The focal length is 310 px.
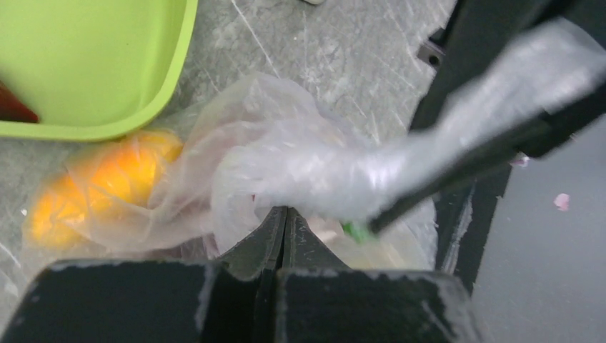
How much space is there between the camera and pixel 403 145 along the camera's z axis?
0.110 metres

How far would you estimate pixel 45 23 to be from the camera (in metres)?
0.271

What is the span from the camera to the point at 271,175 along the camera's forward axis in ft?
0.429

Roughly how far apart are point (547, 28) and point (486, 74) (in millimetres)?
18

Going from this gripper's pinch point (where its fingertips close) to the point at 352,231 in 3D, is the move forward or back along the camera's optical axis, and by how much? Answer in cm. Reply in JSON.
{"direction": "back", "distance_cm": 2.2}

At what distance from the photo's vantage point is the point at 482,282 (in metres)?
0.411

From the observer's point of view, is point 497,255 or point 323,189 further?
point 497,255

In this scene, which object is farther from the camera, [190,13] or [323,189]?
[190,13]

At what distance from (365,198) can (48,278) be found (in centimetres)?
9.7

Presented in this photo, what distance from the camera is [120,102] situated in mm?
281

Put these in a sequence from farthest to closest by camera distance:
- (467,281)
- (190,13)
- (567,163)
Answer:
(567,163) → (467,281) → (190,13)

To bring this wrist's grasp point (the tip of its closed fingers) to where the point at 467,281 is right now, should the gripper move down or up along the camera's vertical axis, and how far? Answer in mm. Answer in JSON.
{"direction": "down", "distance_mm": 124}

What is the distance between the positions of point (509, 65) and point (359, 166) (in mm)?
55

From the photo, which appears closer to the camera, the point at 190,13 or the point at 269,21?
the point at 190,13

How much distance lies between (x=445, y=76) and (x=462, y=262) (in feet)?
1.231

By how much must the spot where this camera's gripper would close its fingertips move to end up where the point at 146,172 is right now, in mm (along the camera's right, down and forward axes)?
(-99, -18, 58)

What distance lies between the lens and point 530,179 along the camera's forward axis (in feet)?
1.653

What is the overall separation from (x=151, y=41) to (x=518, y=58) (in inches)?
12.55

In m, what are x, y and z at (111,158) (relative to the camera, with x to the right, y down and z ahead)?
(-0.128, -0.010, 0.207)

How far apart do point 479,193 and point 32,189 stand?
0.514 m

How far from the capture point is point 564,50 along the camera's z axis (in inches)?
3.26

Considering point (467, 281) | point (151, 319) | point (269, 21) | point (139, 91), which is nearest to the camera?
point (151, 319)

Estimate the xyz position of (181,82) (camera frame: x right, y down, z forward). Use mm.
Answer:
(-122, -92, 310)

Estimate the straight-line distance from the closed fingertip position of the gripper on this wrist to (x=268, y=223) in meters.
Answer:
0.039

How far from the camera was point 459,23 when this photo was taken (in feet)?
0.317

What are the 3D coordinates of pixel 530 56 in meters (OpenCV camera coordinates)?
(0.065, -0.033, 0.087)

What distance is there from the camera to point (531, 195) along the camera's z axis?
0.496 meters
